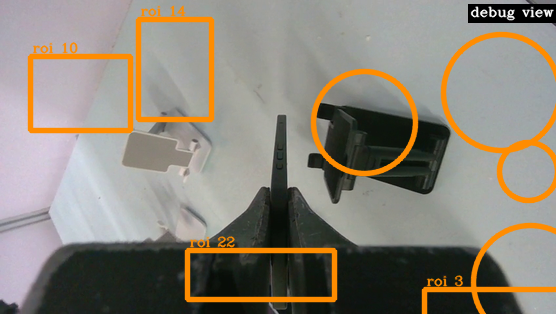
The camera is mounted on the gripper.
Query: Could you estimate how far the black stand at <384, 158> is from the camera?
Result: ~22.9 centimeters.
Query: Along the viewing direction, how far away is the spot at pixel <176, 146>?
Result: ~40.6 centimeters.
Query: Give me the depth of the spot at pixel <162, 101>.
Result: ~48.5 centimeters.
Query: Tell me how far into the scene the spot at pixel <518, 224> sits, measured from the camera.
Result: ~24.6 centimeters.
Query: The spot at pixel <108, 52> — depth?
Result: ~55.6 centimeters.
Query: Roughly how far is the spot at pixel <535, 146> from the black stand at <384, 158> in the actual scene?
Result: ~12.8 centimeters.
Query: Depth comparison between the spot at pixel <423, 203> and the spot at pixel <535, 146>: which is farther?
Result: The spot at pixel <423, 203>.
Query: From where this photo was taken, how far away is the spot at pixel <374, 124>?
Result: ~29.0 centimeters.
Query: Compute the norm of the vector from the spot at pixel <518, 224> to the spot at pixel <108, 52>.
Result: ~68.8 centimeters.
